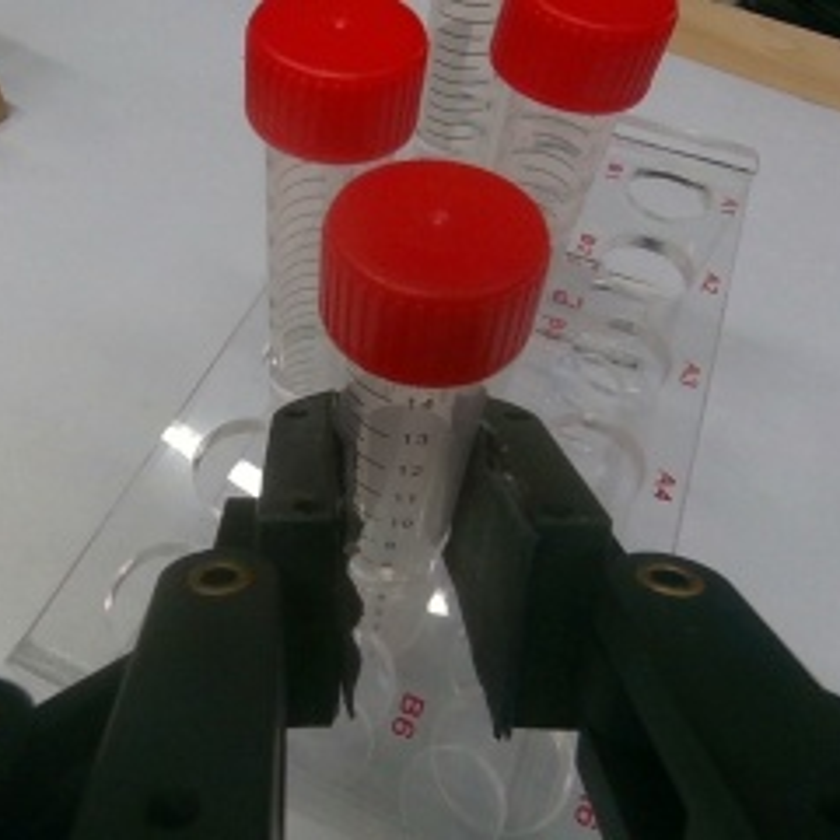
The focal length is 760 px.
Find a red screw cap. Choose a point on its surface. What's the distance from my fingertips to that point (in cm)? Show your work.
Where the fingertips would meet: pixel (384, 464), depth ≈ 11.2 cm
Red screw cap: pixel (435, 250), depth ≈ 5.3 cm
Ahead = object depth - fingertip depth = 5.3 - 11.2 = -5.9 cm
Right of the fingertips ≈ -0.1 cm
Down from the fingertips ≈ -1.8 cm
Total distance = √(ahead² + right² + down²) = √((-5.9)² + (-0.1)² + (-1.8)²) = 6.2 cm
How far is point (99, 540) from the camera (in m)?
0.110
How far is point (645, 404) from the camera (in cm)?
12.7
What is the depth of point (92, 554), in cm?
10.9
